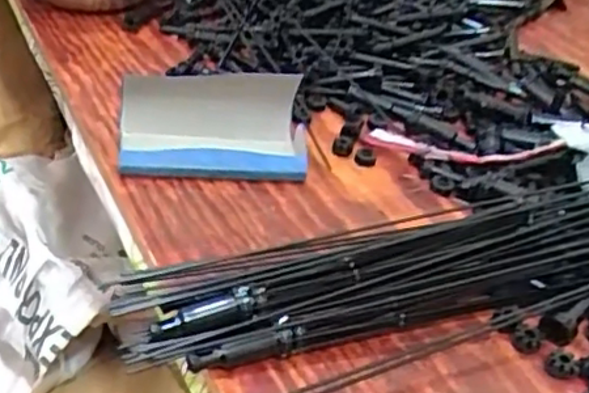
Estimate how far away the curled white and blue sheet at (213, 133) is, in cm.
65.2
